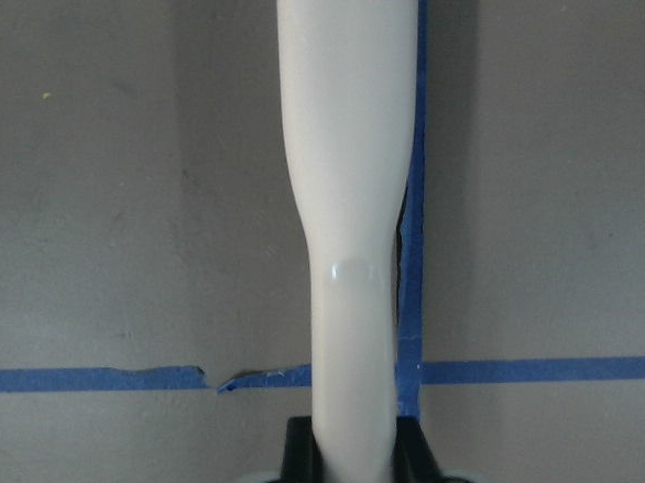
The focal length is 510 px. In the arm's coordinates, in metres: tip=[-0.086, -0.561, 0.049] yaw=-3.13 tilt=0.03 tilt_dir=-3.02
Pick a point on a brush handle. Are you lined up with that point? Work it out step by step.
Brush handle: pixel (346, 50)
Going straight down, the gripper lands at: (352, 449)
Error right in the picture ~ -0.001 m
Error up in the picture ~ 0.117 m
Picture right, in the arm's axes = (cos(yaw), sin(yaw)) = (cos(-3.13), sin(-3.13)) = (-1.000, -0.012)
Picture up, in the arm's axes = (-sin(yaw), cos(yaw)) = (0.012, -1.000)
Move = error right * picture right + error up * picture up = -0.001 * (-1.000, -0.012) + 0.117 * (0.012, -1.000) = (0.002, -0.117) m
Target = tip + move = (-0.086, -0.561) + (0.002, -0.117) = (-0.084, -0.678) m
Distance to move = sqrt(0.002**2 + (-0.117)**2) = 0.117 m
Lined up (within 0.02 m)? 0.117 >= 0.02, so no
